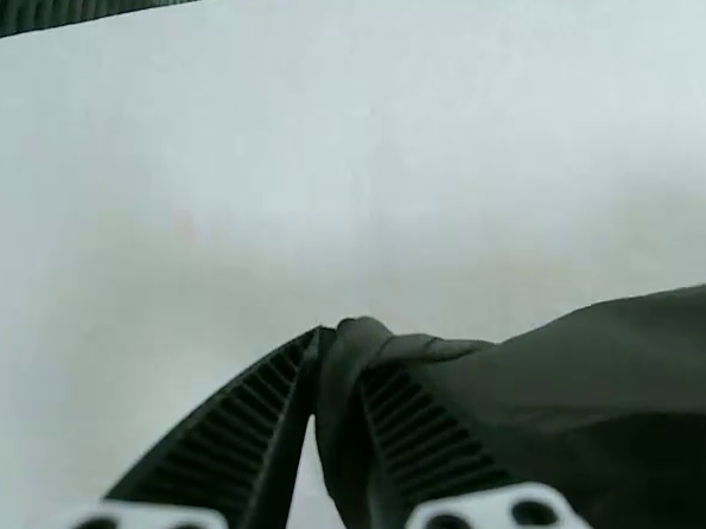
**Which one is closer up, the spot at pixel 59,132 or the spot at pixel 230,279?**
the spot at pixel 230,279

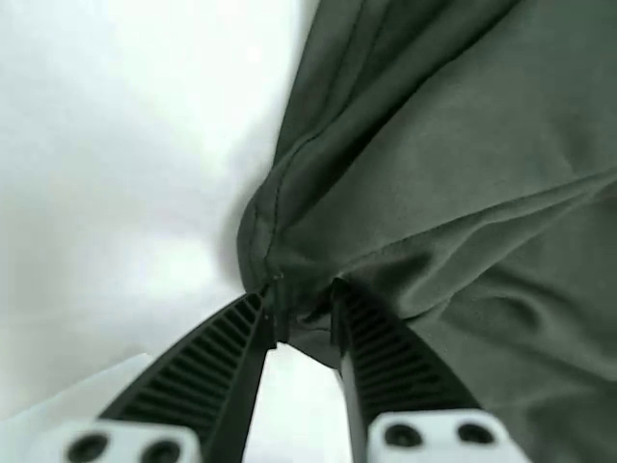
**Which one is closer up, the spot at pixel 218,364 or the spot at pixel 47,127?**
the spot at pixel 218,364

